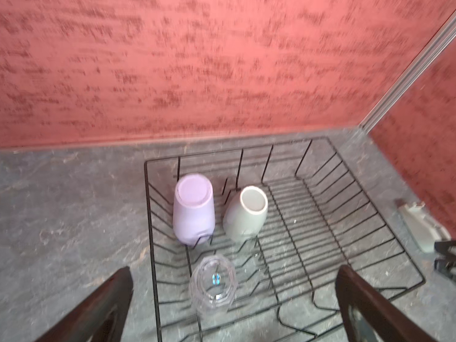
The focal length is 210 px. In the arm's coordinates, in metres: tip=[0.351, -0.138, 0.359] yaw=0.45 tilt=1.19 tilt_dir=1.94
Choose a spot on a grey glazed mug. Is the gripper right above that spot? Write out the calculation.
Grey glazed mug: at (244, 218)
Where the gripper would land: (193, 330)
Gap right in the picture ≈ 0.067 m
Gap up in the picture ≈ 0.143 m
Picture right, in the arm's axes = (cos(yaw), sin(yaw)) = (cos(0.45), sin(0.45)) = (0.900, 0.435)
Picture up, in the arm's axes = (-sin(yaw), cos(yaw)) = (-0.435, 0.900)
Move = gap right × picture right + gap up × picture up = 0.067 × (0.900, 0.435) + 0.143 × (-0.435, 0.900) = (-0.002, 0.158) m
New position = tip + move = (0.351, -0.138) + (-0.002, 0.158) = (0.349, 0.020) m
Length of the move = √((-0.002)² + 0.158²) = 0.158 m
Lined up (within 0.02 m)? 0.158 ≥ 0.02, so no
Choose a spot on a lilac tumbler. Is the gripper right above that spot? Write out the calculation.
Lilac tumbler: at (193, 210)
Where the gripper would land: (193, 330)
Gap right in the picture ≈ -0.024 m
Gap up in the picture ≈ 0.132 m
Picture right, in the arm's axes = (cos(yaw), sin(yaw)) = (cos(0.45), sin(0.45)) = (0.900, 0.435)
Picture up, in the arm's axes = (-sin(yaw), cos(yaw)) = (-0.435, 0.900)
Move = gap right × picture right + gap up × picture up = -0.024 × (0.900, 0.435) + 0.132 × (-0.435, 0.900) = (-0.079, 0.108) m
New position = tip + move = (0.351, -0.138) + (-0.079, 0.108) = (0.272, -0.030) m
Length of the move = √((-0.079)² + 0.108²) = 0.134 m
Lined up (within 0.02 m)? 0.134 ≥ 0.02, so no
